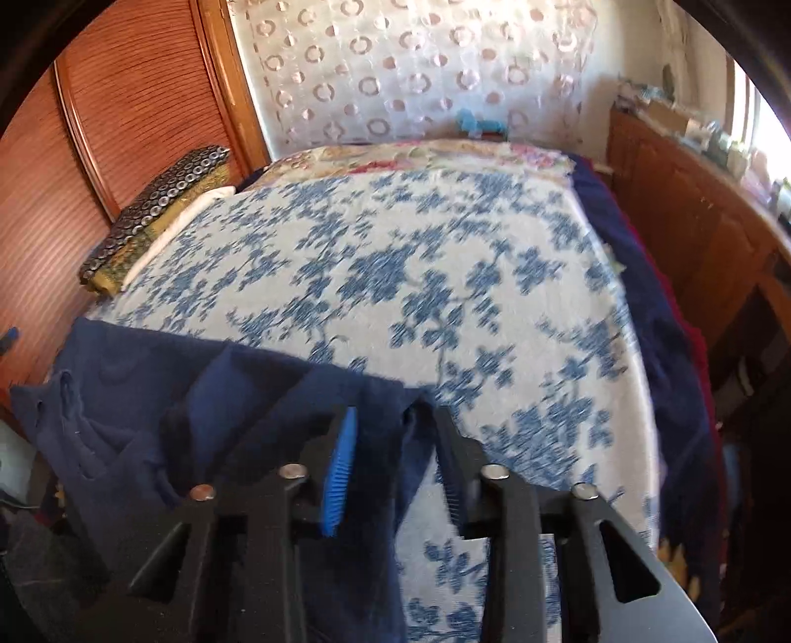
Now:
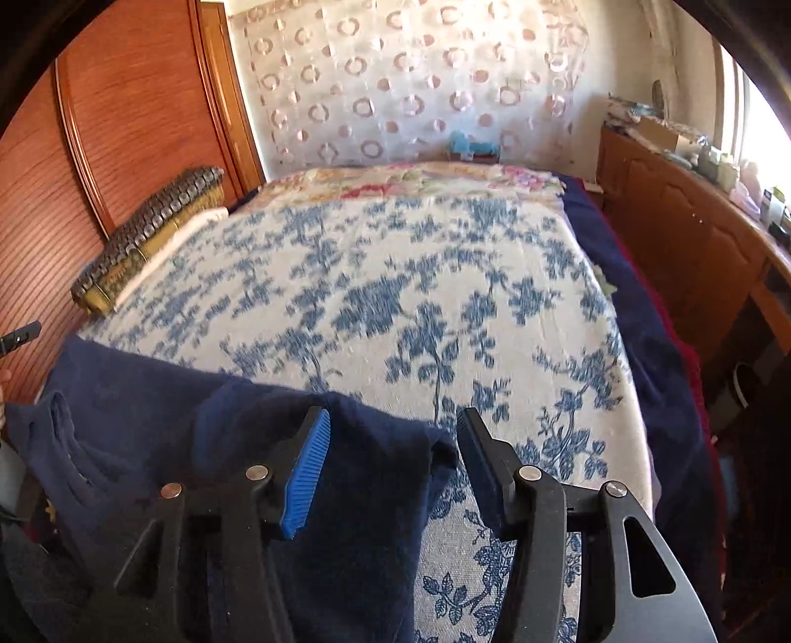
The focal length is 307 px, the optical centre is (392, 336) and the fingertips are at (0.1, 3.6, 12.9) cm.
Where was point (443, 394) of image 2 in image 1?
[447, 359]
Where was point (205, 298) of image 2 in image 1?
[212, 272]
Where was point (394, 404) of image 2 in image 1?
[398, 368]
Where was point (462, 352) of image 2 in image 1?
[466, 319]
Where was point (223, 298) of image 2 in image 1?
[230, 271]
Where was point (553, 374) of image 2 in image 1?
[558, 342]
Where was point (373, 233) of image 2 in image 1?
[379, 206]
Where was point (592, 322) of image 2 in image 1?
[596, 293]
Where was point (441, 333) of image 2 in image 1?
[445, 300]
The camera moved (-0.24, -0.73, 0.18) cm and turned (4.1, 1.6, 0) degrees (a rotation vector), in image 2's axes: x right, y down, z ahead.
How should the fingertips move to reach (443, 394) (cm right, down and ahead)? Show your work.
Same point in image 1: (447, 359)
Lens distortion: small
Corrected for the turn = (447, 359) rotated by (-4.1, -1.6, 0) degrees = (439, 381)
Parallax in y = 381 − 394 = -13 px
Pixels from centre = 381 − 336 = 45 px
Depth = (focal length × move down − pixels from centre × move ahead) / parallax = (307 × (-0.73) − 45 × 0.18) / (-13) = (-224.11 − 8.1) / (-13) = -232.21 / (-13) = 17.9 cm
Right of the camera = (x − centre x) × depth / focal length = (443 − 392) × 17.9 / 307 = 3.0 cm
Down from the camera = (y − centre y) × depth / focal length = (394 − 336) × 17.9 / 307 = 3.4 cm
Offset = (right, down, depth) − fingertips = (3.0, 3.4, 17.9) − (0.1, 3.6, 12.9) = (2.9, -0.2, 5.0) cm
Would closing now pinch that exact spot? no
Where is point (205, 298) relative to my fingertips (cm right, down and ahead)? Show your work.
Same point in image 1: (212, 272)
Lens distortion: too large to triangulate
Estimated depth ≈ 26.9 cm
Right of the camera ≈ -19.1 cm
Down from the camera ≈ -3.9 cm
Offset = (right, down, depth) − fingertips = (-19.1, -3.9, 26.9) − (0.1, 3.6, 12.9) = (-19.2, -7.5, 14.0) cm
Would closing now pinch that exact spot? no
